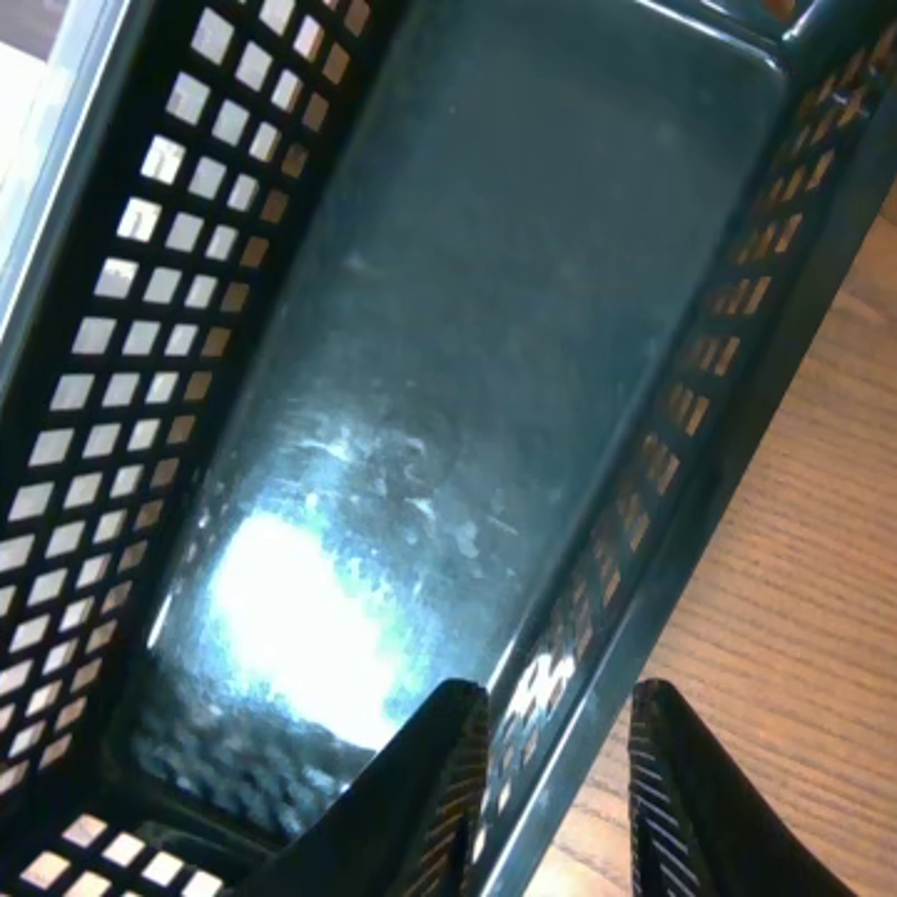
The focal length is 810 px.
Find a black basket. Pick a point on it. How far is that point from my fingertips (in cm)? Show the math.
Where the fingertips would meet: at (551, 741), depth ≈ 9.5 cm
Black basket: at (429, 285), depth ≈ 22.1 cm
Forward = object depth - fingertip depth = 22.1 - 9.5 = 12.6 cm
Right of the fingertips ≈ -3.3 cm
Down from the fingertips ≈ -7.8 cm
Distance = sqrt(forward^2 + right^2 + down^2) = sqrt(12.6^2 + (-3.3)^2 + (-7.8)^2) = 15.2 cm
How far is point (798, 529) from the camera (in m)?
0.222
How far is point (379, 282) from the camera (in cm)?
22.1
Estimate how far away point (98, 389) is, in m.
0.171
